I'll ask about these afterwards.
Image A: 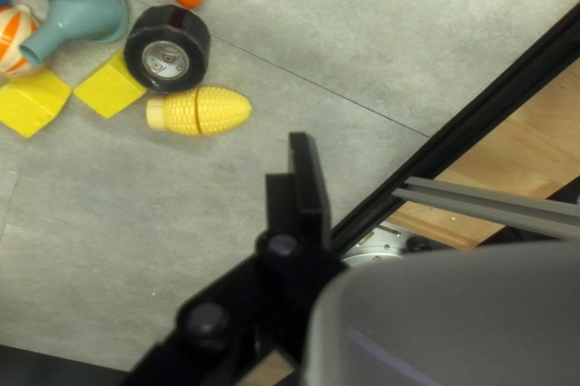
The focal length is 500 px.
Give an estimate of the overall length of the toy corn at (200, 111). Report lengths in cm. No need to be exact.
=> 8 centimeters
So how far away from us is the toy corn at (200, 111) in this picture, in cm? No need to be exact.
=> 36 centimeters
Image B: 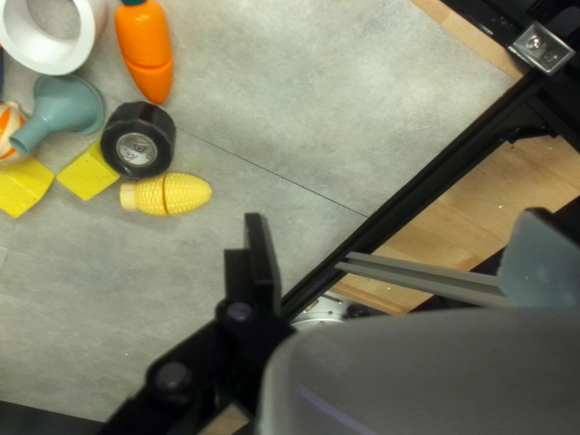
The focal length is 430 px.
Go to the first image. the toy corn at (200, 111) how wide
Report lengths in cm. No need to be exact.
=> 4 centimeters
